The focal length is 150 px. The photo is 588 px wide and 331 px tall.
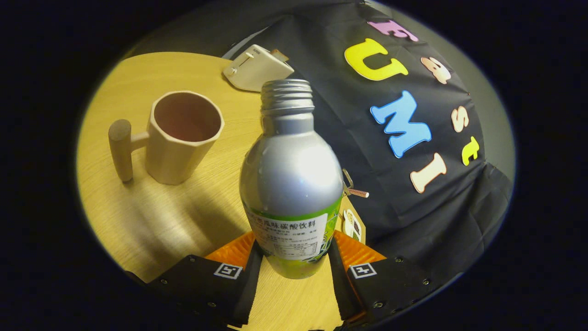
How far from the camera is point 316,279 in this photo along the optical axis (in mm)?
249

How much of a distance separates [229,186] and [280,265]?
0.583 ft

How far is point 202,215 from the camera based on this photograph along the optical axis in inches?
6.82

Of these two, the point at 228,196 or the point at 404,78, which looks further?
the point at 404,78

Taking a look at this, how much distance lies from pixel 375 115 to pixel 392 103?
0.13 meters

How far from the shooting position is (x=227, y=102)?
13.62 inches

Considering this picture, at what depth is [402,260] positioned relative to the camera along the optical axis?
2.47 inches

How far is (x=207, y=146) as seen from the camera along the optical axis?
0.442 feet

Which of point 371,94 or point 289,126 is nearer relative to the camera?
point 289,126

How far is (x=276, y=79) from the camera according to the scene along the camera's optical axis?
1.546ft

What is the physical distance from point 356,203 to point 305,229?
0.78 meters

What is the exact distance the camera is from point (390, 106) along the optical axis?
1.857ft

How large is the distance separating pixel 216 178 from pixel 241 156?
91 millimetres

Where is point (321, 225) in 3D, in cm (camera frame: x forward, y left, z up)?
(8.3, -1.4, -3.6)

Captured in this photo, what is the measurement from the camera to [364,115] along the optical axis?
2.039ft

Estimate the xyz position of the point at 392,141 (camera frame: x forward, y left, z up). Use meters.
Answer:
(0.621, -0.466, 0.167)

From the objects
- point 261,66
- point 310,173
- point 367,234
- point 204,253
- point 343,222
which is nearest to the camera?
point 310,173

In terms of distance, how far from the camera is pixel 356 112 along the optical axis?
0.63 m

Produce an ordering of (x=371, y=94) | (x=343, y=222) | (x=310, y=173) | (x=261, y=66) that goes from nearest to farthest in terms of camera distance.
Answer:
1. (x=310, y=173)
2. (x=261, y=66)
3. (x=343, y=222)
4. (x=371, y=94)

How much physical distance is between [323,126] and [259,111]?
344mm

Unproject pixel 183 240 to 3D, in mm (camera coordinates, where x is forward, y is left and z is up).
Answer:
(129, 146, -100)

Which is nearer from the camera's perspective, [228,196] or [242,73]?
[228,196]

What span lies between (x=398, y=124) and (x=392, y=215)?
1.922ft
